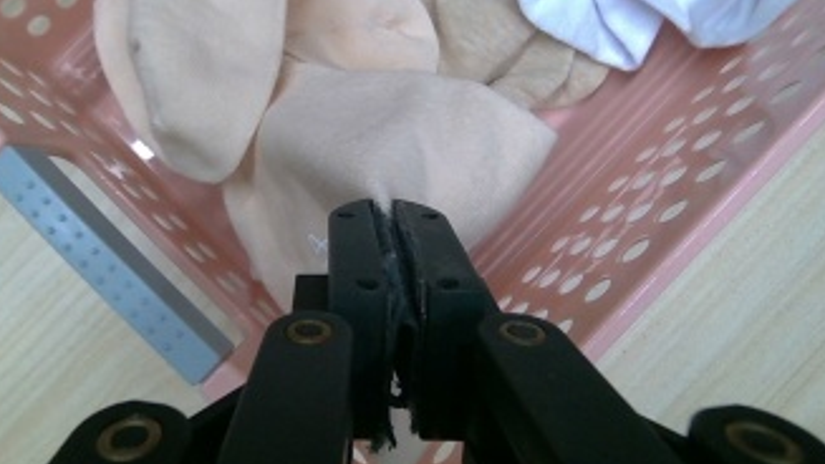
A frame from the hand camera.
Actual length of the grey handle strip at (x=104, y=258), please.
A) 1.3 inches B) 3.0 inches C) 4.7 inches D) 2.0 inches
B
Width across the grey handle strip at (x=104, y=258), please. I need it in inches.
0.6 inches.
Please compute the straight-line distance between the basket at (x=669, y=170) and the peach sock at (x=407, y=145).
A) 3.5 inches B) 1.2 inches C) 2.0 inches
A
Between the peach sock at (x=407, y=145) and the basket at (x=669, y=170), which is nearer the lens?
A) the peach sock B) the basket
A
